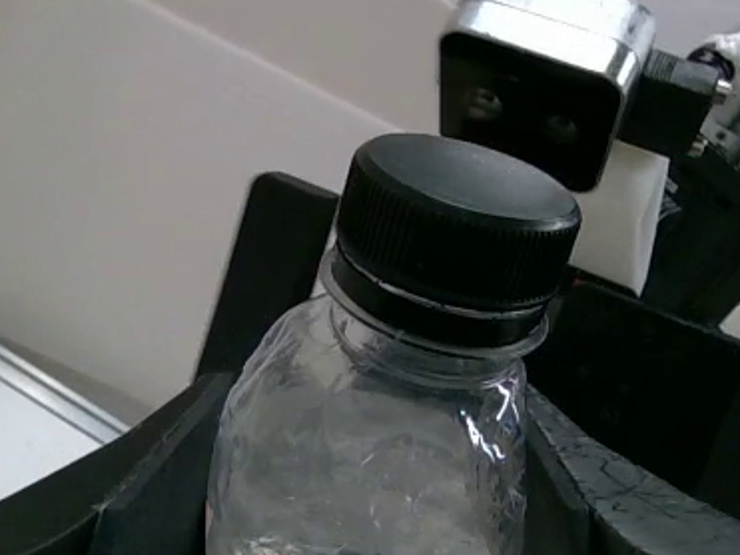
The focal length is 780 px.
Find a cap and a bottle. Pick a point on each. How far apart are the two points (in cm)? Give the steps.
Cap: at (453, 232), depth ~ 9.4 cm
Bottle: at (370, 494), depth ~ 10.2 cm
Offset in the image plane ~ 3.5 cm
Depth offset = 10.2 - 9.4 = 0.8 cm
Distance = sqrt(offset in the image plane**2 + depth offset**2) = sqrt(3.5**2 + 0.8**2) = 3.6 cm
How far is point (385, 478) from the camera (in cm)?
10.2
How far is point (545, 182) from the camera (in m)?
0.110
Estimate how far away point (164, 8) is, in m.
0.758
